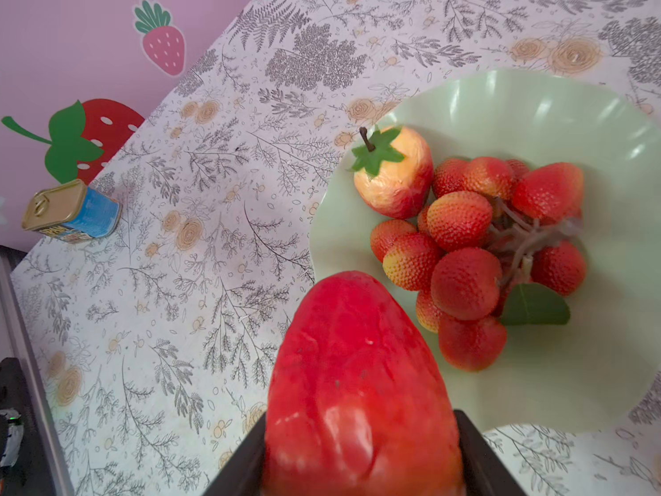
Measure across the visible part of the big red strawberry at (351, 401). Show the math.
Physical size ≈ 4.6 cm
Edges: (268, 401), (449, 401)
Size in the image = 449 - 268 = 181 px
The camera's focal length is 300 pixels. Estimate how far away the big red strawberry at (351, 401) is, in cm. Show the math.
Depth = focal length × physical size / size in the image = 300 × 4.6 / 181 = 7.6 cm
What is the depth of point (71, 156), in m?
0.48
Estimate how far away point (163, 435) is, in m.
0.28
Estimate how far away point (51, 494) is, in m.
0.29
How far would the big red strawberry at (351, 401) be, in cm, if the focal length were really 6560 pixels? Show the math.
Depth = focal length × physical size / size in the image = 6560 × 4.6 / 181 = 166.7 cm
